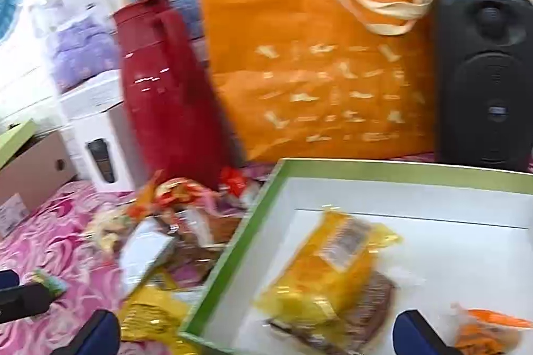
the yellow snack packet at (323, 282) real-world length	93mm.
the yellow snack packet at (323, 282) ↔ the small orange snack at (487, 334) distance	121mm.
